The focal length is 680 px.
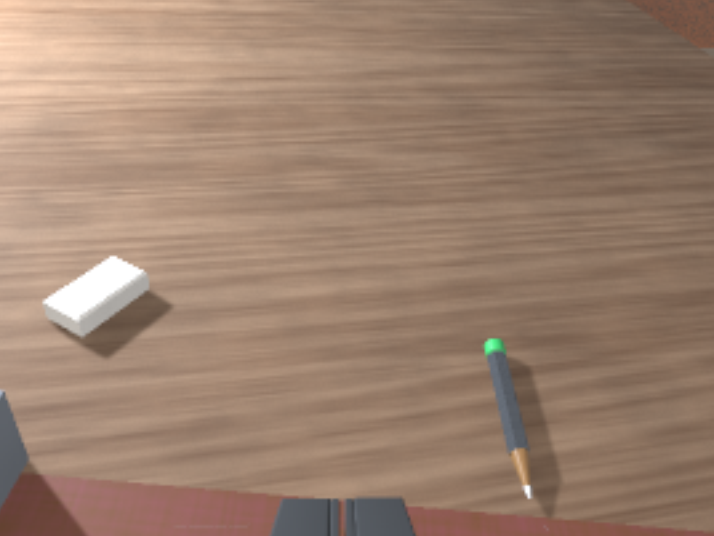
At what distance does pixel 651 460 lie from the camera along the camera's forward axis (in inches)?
11.72

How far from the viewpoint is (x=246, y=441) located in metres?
0.282

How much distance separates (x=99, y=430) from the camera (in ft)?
0.913

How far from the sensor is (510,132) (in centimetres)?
54.2

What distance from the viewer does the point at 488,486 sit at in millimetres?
277

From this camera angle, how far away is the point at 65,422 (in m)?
0.280

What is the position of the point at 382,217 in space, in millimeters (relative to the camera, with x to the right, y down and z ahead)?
(14, -30, 429)

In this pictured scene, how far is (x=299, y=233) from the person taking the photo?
1.334 ft

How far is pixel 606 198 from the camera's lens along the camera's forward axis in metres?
0.476
